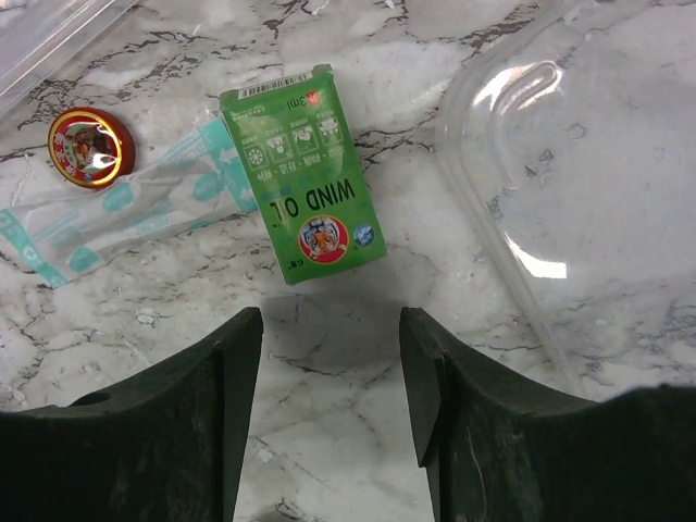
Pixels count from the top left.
the green box width across: 0.03 metres
